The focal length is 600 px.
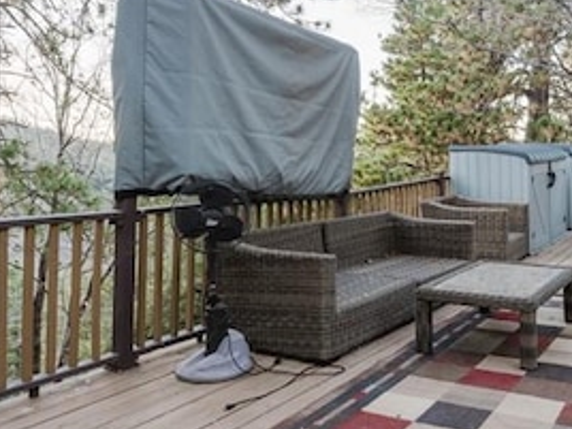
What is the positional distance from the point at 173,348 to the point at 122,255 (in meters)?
0.78

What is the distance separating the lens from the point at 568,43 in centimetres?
1111

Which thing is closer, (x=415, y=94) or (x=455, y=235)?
(x=455, y=235)

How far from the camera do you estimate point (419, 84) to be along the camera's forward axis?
11630 mm

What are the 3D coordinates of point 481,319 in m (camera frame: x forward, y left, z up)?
(4.10, -1.39, -0.73)

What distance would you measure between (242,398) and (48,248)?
4.10 ft

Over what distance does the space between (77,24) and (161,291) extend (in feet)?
14.0

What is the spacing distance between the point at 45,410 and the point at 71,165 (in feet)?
14.1

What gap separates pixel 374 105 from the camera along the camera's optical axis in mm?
12273

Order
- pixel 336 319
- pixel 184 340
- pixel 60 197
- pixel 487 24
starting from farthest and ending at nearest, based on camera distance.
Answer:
pixel 487 24
pixel 60 197
pixel 184 340
pixel 336 319

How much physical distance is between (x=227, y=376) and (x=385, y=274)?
1.31 metres

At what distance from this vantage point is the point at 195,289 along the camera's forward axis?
4.17 m

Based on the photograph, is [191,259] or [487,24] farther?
[487,24]

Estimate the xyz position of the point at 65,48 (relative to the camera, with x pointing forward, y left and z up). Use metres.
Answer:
(6.84, 2.27, 1.80)

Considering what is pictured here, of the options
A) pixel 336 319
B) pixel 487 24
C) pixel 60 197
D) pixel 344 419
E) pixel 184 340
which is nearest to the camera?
pixel 344 419

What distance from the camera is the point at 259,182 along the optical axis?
3533mm

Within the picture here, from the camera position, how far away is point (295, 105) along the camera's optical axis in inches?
150

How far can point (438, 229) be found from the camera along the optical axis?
4482 millimetres

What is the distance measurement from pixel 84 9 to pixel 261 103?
4.16 meters

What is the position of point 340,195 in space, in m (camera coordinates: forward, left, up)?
(4.48, -0.43, 0.15)

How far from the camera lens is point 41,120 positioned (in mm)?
7086

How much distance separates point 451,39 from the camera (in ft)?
37.8
